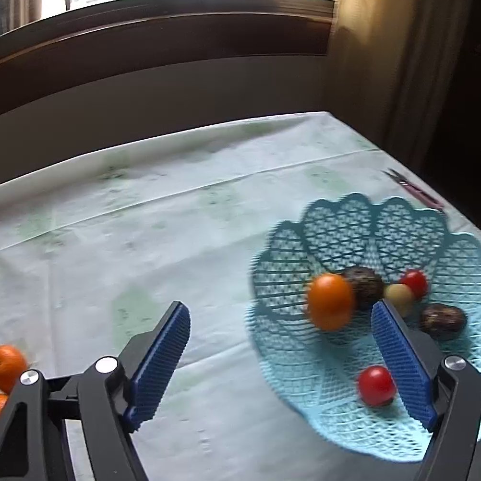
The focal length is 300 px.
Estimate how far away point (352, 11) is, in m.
0.63
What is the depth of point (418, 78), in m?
0.73
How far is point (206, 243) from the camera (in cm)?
27.2
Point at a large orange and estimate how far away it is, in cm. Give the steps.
Pixel: (330, 298)
Edge pixels: (306, 302), (354, 302)
Apparent size = 354 - 306 = 48 px
True size: about 3.4 cm
Depth = focal length * true size / apparent size = 300 * 3.4 / 48 = 21.2 cm
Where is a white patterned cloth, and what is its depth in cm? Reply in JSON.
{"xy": [85, 246], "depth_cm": 24.8}
